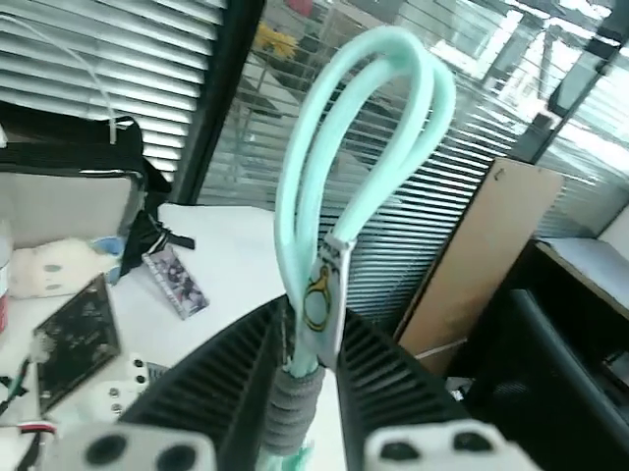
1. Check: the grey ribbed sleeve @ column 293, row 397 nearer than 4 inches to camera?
No
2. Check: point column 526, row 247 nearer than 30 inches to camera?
No
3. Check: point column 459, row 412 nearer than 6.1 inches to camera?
Yes
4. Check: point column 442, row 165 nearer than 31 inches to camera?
No
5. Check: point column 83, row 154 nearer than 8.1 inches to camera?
No
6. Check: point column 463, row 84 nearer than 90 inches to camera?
Yes
